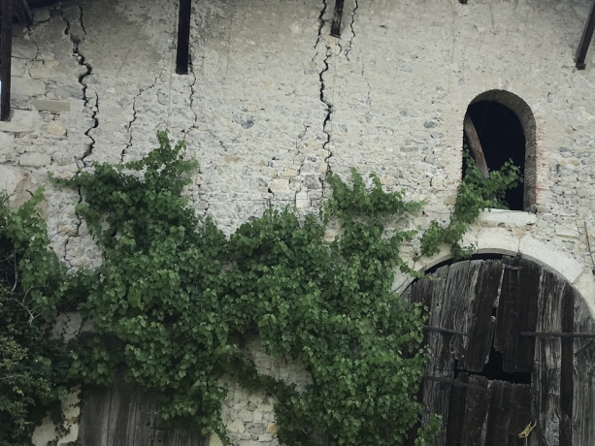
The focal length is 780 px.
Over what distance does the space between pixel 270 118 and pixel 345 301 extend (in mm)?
1835

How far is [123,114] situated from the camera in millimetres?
7067

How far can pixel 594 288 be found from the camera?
7.14 meters

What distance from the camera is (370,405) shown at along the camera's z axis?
6.41 m

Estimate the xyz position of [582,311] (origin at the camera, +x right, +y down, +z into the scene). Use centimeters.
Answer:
(270, 85, 710)

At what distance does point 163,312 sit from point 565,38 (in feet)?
15.6

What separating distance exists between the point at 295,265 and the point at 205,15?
248 centimetres

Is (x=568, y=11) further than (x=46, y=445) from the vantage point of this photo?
Yes

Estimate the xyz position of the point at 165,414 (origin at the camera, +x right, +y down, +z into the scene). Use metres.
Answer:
(-1.05, 1.54, 6.44)

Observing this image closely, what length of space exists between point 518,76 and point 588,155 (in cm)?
105

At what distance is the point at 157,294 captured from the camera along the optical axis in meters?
6.41

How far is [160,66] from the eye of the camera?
7.17m

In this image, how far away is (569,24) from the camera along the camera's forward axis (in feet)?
25.1

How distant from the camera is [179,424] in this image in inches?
257

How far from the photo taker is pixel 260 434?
261 inches

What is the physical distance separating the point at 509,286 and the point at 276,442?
252 cm

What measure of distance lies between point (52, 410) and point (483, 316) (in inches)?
147

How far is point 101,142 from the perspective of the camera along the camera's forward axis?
23.0ft

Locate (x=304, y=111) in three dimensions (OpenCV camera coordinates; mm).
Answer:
(68, -1028, 7228)
